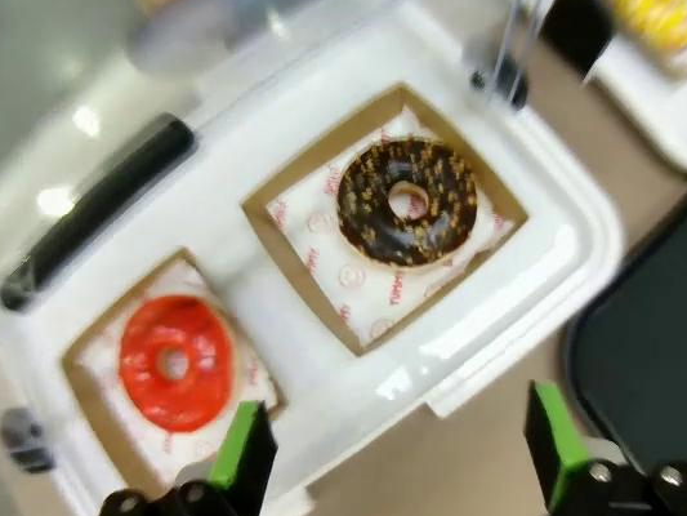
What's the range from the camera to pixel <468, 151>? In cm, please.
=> 30.3 cm from the camera.
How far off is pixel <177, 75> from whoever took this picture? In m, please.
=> That's 0.348 m.
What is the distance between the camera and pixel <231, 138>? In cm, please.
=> About 35.7 cm.
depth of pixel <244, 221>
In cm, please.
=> That's 34.0 cm.
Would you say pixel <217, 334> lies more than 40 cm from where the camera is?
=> No.
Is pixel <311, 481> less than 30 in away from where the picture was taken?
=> Yes.
